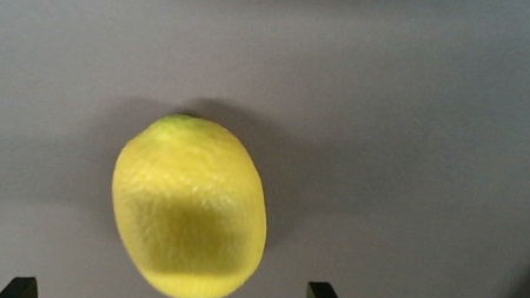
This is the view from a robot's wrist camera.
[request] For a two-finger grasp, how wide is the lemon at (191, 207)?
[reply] 5.8 cm
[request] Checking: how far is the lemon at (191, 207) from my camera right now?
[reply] 16.0 cm
